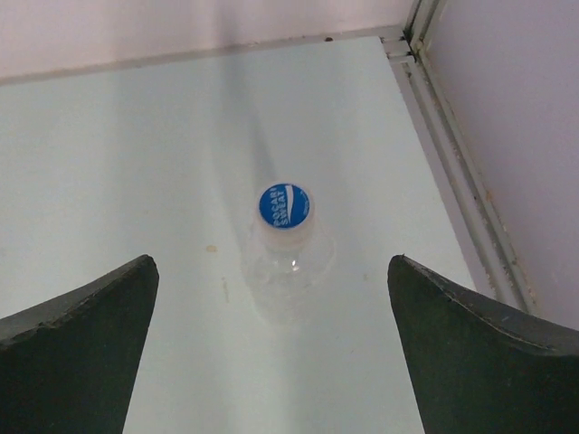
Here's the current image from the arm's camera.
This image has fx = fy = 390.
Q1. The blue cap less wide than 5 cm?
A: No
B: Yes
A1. B: Yes

